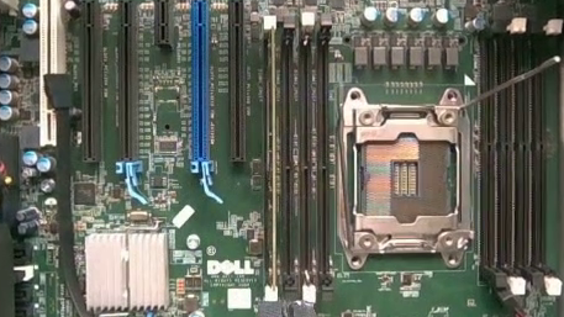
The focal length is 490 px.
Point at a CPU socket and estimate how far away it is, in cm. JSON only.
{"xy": [404, 154], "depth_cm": 27.6}
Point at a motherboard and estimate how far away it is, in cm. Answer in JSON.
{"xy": [280, 146], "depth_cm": 27.6}
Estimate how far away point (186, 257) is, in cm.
27.8
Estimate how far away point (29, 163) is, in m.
0.268
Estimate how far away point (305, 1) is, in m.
0.278
